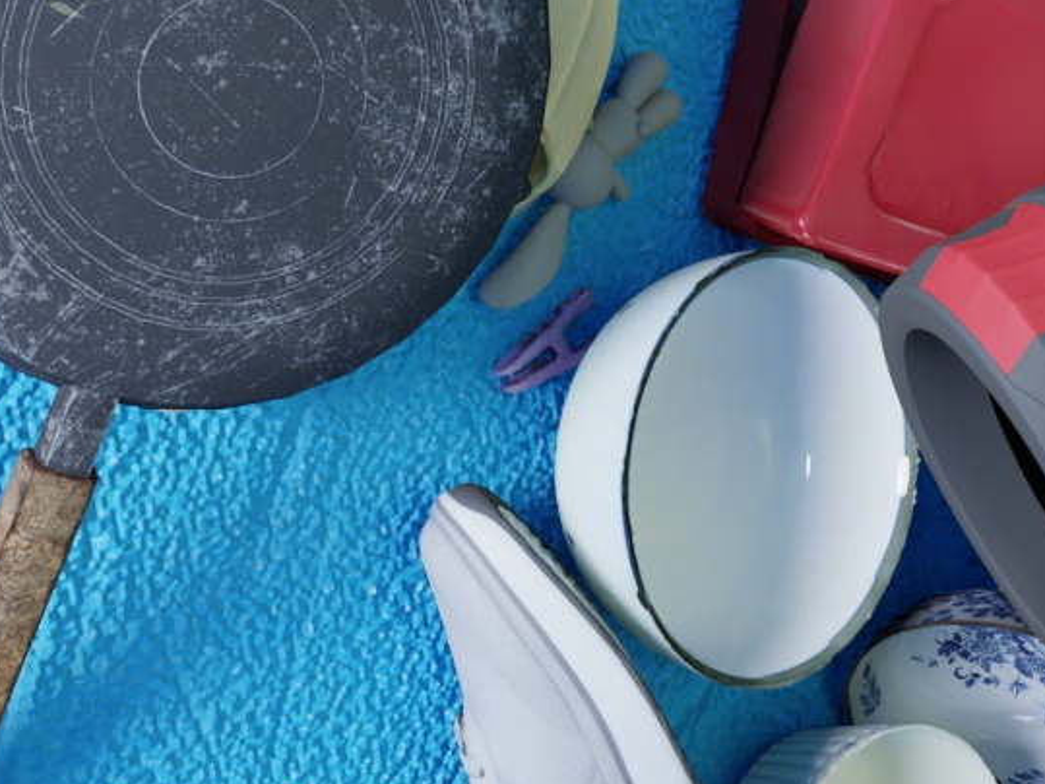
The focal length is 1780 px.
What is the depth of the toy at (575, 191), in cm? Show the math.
Edge pixels: (664, 59), (499, 309)
Real size ≈ 10.7 cm
Apparent size = √((664 - 499)² + (309 - 59)²) = 300 px
Depth = focal length × real size / apparent size = 1780 × 10.7 / 300 = 63.5 cm
